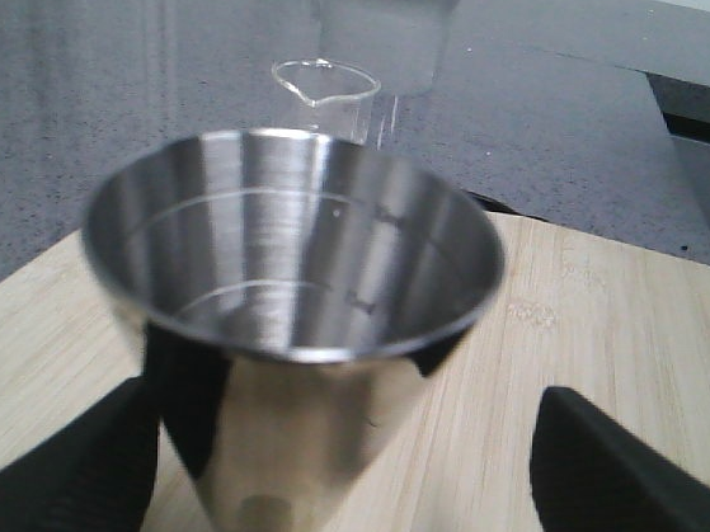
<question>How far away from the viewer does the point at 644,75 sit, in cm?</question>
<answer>About 68.9 centimetres</answer>
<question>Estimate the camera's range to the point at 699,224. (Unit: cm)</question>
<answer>About 39.9 centimetres</answer>
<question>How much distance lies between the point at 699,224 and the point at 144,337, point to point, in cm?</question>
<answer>About 41.4 centimetres</answer>
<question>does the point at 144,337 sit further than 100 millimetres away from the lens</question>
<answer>Nope</answer>
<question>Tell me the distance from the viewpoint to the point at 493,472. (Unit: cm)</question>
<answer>About 19.1 centimetres</answer>
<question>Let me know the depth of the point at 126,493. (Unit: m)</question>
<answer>About 0.097 metres</answer>
